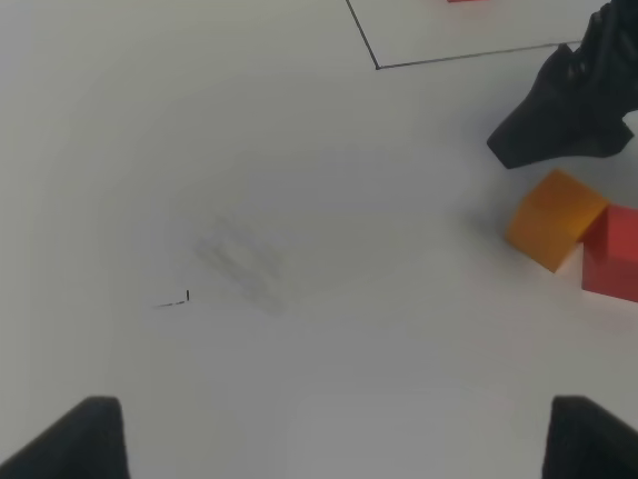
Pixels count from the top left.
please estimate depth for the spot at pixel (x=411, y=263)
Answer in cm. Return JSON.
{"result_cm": 40.9}

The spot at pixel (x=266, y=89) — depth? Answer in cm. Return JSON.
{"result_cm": 48.9}

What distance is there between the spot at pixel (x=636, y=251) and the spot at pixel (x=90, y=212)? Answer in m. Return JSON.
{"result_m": 0.320}

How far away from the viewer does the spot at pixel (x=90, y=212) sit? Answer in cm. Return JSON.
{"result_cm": 41.9}

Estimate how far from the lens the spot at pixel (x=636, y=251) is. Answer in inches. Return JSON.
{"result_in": 14.8}

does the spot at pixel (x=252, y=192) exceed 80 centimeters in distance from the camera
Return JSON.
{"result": false}

